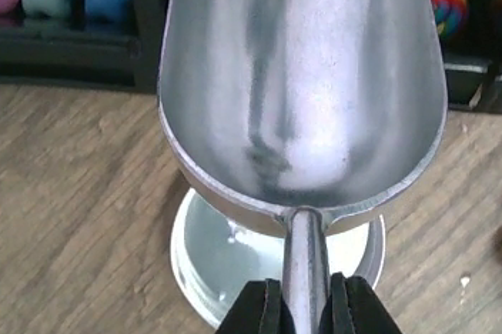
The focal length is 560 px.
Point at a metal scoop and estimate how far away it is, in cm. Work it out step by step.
Pixel: (303, 93)
Opposite edges: (173, 149), (423, 169)
Size in pixels = sqrt((423 - 173)^2 + (169 - 149)^2) = 251 px
Actual size: about 4.6 cm
Depth = focal length * actual size / size in pixels = 560 * 4.6 / 251 = 10.3 cm
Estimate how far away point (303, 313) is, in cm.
8.0
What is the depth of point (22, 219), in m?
0.23
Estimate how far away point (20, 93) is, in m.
0.23
